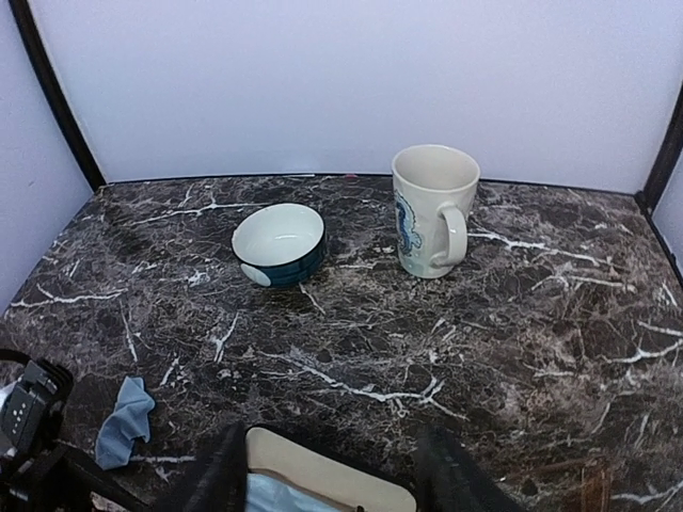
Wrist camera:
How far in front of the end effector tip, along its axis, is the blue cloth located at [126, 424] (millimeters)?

around 146 mm

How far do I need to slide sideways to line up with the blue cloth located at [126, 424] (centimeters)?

21.6 cm left

